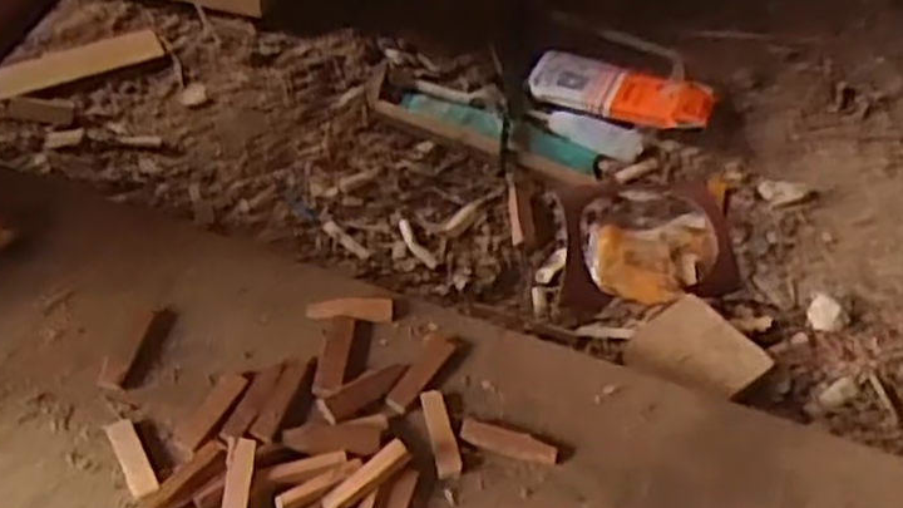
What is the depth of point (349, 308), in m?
0.544
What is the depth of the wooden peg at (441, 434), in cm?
50.3
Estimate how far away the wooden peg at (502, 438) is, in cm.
50.1
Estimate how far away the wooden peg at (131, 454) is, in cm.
49.8
